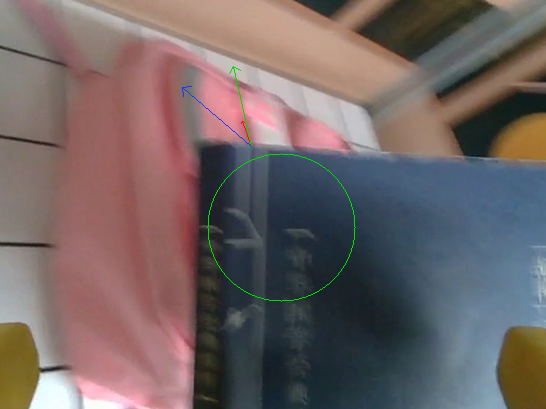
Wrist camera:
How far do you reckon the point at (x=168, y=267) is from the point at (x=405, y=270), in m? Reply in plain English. From the point at (x=168, y=267) to the point at (x=405, y=270) it is 0.253 metres.
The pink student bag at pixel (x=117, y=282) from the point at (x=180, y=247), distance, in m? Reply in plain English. distance from the pink student bag at pixel (x=117, y=282) to the point at (x=180, y=247) is roughly 0.050 metres
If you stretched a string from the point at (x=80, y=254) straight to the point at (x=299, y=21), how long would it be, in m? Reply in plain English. The Euclidean distance from the point at (x=80, y=254) to the point at (x=299, y=21) measures 0.502 metres.
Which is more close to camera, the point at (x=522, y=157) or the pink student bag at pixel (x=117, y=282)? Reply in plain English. When the point at (x=522, y=157) and the pink student bag at pixel (x=117, y=282) are compared by distance to the camera, the closer is the pink student bag at pixel (x=117, y=282).
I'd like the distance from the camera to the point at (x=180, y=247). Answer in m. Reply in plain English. From where the picture was taken, the point at (x=180, y=247) is about 0.348 metres away.
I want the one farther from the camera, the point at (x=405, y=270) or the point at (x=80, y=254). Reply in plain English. From the camera's viewpoint, the farther of the point at (x=405, y=270) and the point at (x=80, y=254) is the point at (x=80, y=254).
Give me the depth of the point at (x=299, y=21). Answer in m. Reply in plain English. The camera sees the point at (x=299, y=21) at a depth of 0.710 metres.
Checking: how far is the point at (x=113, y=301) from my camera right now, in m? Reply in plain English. The photo places the point at (x=113, y=301) at a depth of 0.344 metres.
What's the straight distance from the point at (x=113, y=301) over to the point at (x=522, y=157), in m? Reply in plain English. Measured in 3D, the distance from the point at (x=113, y=301) to the point at (x=522, y=157) is 0.719 metres.
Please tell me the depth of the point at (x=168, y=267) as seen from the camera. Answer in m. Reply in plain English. The distance between the lens and the point at (x=168, y=267) is 0.341 metres.
